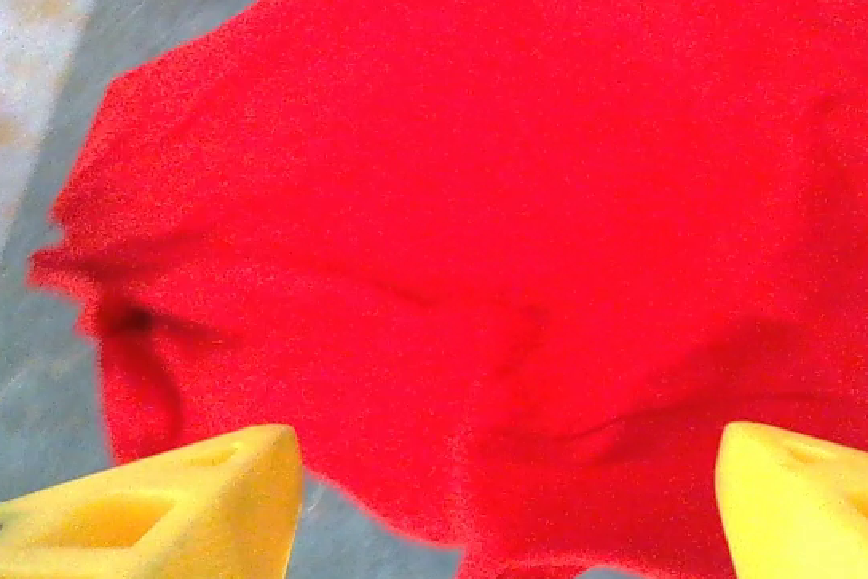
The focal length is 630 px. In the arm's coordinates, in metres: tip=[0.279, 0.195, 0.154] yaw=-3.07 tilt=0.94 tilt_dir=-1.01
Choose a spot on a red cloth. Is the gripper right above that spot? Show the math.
Red cloth: pixel (597, 155)
Going straight down, the gripper lands at: (727, 446)
Gap right in the image ≈ -0.038 m
Gap up in the image ≈ 0.109 m
Image right, in the arm's axes = (cos(yaw), sin(yaw)) = (cos(-3.07), sin(-3.07)) = (-0.997, -0.072)
Image up, in the arm's axes = (-sin(yaw), cos(yaw)) = (0.072, -0.997)
Move = gap right * image right + gap up * image up = -0.038 * (-0.997, -0.072) + 0.109 * (0.072, -0.997) = (0.046, -0.106) m
Goal = tip + move = (0.279, 0.195) + (0.046, -0.106) = (0.325, 0.089) m
Length of the move = sqrt(0.046^2 + (-0.106)^2) = 0.116 m
Lined up (within 0.02 m)? 0.116 >= 0.02, so no
